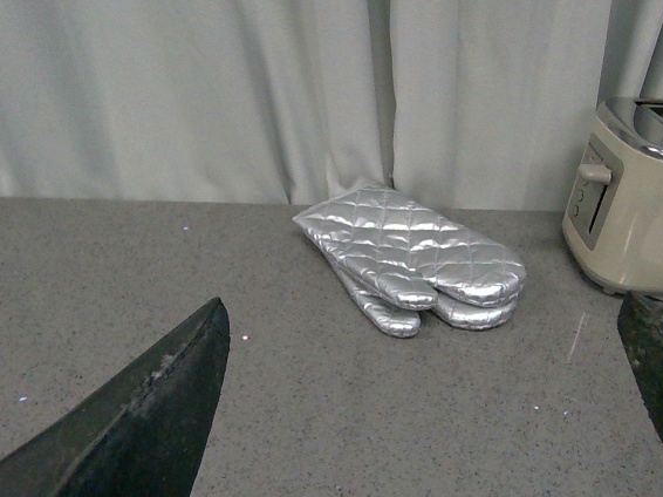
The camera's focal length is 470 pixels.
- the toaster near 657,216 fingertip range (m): 0.449
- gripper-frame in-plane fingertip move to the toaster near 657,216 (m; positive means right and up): (0.271, -0.157)
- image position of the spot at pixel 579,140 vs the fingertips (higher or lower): higher
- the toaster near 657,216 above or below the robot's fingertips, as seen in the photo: above
